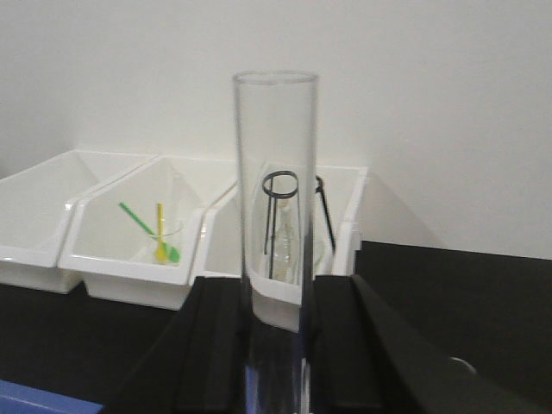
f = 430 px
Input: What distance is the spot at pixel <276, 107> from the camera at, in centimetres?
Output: Approximately 9.7 centimetres.
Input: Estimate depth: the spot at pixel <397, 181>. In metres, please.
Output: The depth is 0.573 metres.
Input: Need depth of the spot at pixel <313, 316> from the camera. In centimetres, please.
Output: Roughly 9.5 centimetres from the viewpoint.
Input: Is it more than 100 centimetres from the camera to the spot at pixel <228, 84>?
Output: no
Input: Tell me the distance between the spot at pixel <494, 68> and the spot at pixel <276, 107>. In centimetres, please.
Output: I get 48.7 centimetres.
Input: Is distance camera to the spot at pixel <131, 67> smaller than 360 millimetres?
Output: no
